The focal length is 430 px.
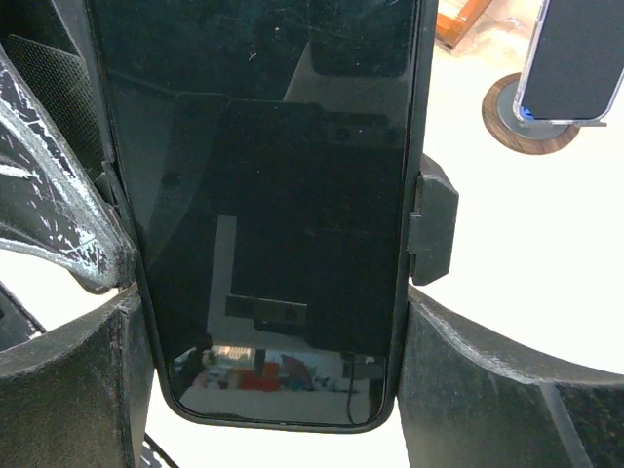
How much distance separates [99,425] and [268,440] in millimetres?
297

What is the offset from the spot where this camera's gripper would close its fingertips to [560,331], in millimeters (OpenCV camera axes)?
(225, 66, 227)

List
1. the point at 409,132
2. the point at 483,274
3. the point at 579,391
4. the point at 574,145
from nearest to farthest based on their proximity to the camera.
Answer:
the point at 579,391 < the point at 409,132 < the point at 483,274 < the point at 574,145

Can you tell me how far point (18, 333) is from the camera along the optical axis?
0.375 metres

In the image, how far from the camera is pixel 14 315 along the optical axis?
15.00 inches

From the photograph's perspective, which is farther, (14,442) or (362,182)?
(362,182)

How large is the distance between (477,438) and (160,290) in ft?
0.270

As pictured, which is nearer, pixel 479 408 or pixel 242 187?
pixel 479 408

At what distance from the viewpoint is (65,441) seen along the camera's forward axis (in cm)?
7.1

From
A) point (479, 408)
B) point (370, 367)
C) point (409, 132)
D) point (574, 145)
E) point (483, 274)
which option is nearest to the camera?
point (479, 408)

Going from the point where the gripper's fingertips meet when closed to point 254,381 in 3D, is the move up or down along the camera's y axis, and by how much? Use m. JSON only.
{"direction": "down", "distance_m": 0.026}

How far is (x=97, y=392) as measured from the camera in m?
0.084

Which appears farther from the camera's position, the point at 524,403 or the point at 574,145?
the point at 574,145

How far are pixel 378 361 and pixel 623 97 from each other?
47.1 cm

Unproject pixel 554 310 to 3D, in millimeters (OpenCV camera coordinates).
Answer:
(210, 67, 381)

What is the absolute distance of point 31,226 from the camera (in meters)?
0.110

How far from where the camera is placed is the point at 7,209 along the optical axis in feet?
0.363

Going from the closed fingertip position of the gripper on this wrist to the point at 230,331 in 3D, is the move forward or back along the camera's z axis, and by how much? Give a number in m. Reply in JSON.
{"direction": "back", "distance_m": 0.031}

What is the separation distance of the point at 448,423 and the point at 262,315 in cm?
5.2

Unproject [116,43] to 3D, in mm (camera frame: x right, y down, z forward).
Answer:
(-42, -41, 88)

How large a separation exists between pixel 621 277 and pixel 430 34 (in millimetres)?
395

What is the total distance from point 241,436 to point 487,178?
0.328m

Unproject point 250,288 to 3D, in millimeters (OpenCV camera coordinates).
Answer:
(-17, 14, 113)

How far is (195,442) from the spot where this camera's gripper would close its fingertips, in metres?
0.271

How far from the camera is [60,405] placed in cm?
7.0

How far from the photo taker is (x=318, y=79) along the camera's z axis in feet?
0.309

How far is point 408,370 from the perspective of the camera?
0.391ft
